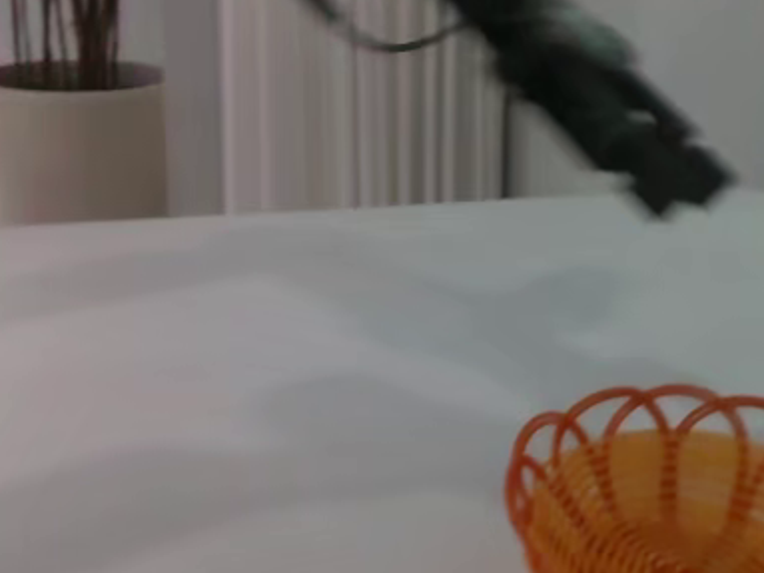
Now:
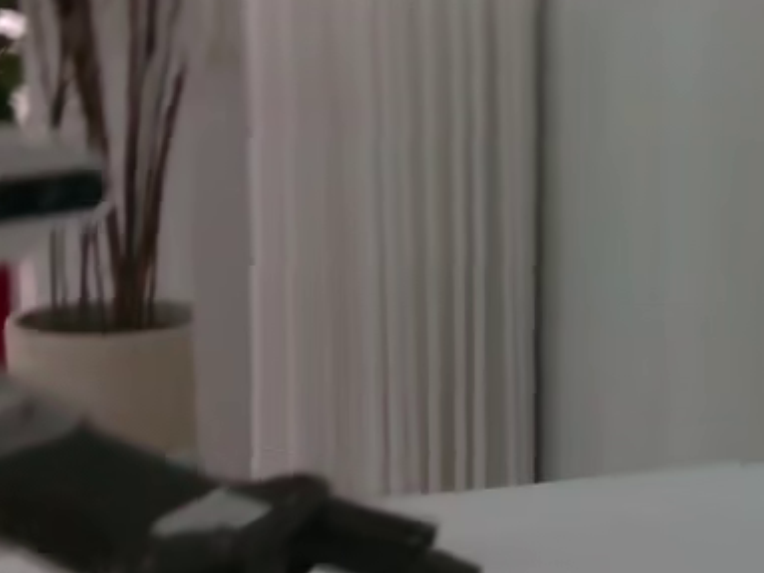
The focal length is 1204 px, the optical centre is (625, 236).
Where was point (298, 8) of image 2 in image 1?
out of view
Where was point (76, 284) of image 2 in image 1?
[39, 44]
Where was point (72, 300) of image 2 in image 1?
[36, 59]
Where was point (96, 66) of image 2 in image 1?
out of view
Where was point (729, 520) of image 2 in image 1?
[697, 235]
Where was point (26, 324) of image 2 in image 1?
out of view
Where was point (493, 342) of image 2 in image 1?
[463, 108]
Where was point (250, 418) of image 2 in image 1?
[223, 173]
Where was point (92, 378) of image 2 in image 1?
[62, 132]
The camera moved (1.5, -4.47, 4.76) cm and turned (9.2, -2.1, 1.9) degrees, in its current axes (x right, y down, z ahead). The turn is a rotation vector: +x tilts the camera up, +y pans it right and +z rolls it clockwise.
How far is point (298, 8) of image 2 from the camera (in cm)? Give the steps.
In image 1: out of view, so can't triangulate
Depth ~ 142.5 cm
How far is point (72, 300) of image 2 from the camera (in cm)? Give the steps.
In image 1: (36, 59)
Lens distortion: small
Corrected for the turn = (36, 59) rotated by (-9.2, 2.1, -1.9) degrees = (93, 273)
Parallax in y = 273 - 300 = -27 px
Pixels from centre = 273 - 236 = 37 px
Depth = (focal length * move down - pixels from centre * move ahead) / parallax = (1204 * (-4.47) - 37 * 4.76) / (-27) = (-5381.88 - 176.12) / (-27) = -5558 / (-27) = 205.9 cm
